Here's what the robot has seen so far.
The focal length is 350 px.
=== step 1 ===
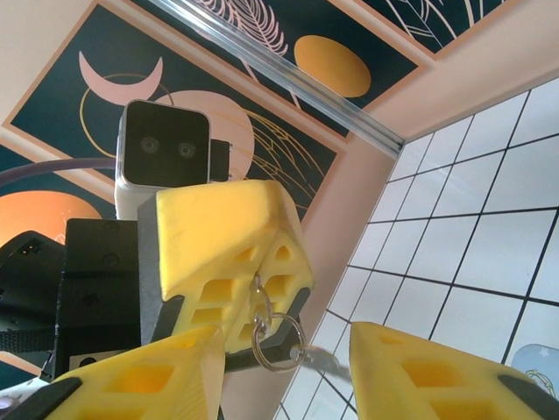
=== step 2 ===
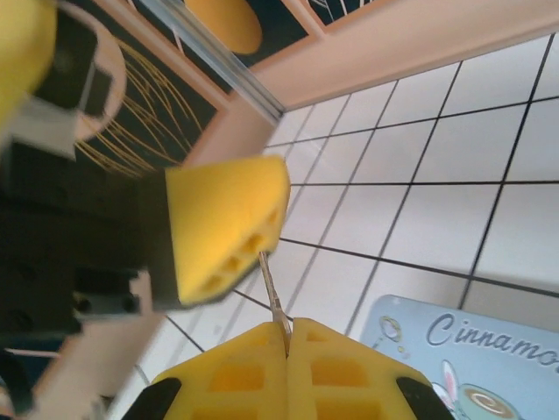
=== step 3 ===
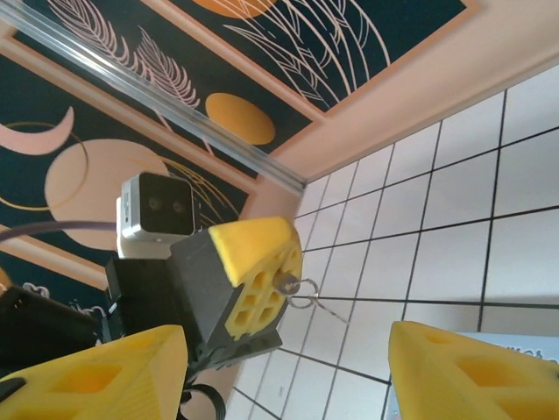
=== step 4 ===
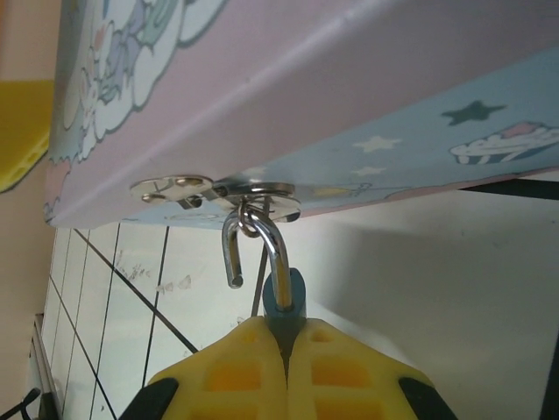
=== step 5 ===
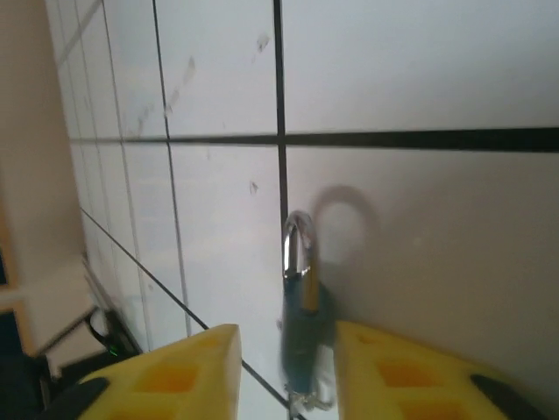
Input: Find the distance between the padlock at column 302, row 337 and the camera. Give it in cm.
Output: 10.6 cm
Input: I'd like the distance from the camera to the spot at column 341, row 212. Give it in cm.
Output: 9.3 cm
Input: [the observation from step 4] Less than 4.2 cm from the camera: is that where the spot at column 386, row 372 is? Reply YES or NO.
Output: NO
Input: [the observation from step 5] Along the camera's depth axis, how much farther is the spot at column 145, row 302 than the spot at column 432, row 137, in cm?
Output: 21.8 cm
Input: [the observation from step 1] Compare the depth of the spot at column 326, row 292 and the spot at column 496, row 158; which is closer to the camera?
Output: the spot at column 496, row 158
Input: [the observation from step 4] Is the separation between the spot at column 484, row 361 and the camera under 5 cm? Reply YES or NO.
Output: NO
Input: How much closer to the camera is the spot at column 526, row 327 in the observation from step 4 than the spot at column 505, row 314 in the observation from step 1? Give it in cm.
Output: 26.5 cm
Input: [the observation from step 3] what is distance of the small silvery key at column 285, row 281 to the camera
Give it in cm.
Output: 17.6 cm
